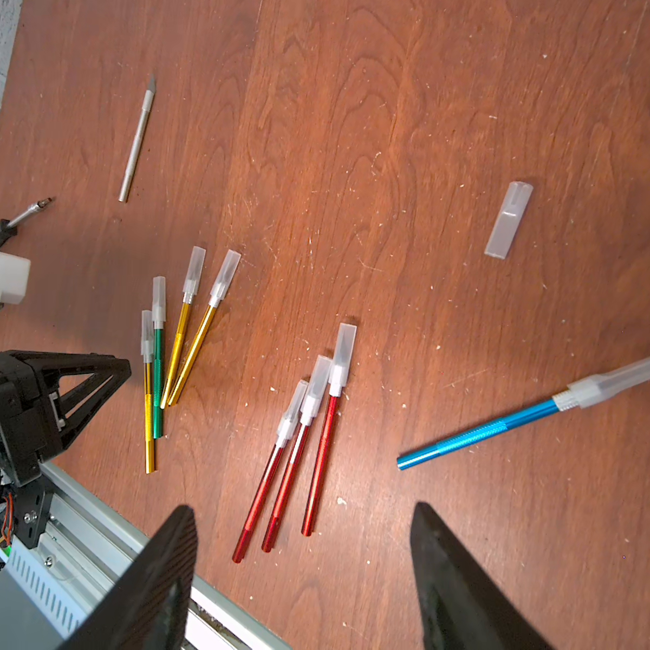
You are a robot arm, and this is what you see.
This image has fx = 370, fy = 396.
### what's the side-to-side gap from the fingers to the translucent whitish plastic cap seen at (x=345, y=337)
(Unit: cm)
right by 3 cm

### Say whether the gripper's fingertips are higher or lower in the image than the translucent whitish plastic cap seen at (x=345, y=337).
lower

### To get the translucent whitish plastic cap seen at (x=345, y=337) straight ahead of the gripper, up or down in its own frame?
down

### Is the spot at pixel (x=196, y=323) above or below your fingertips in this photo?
above

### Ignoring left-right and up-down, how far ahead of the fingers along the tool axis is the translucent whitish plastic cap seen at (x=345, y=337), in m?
0.16 m

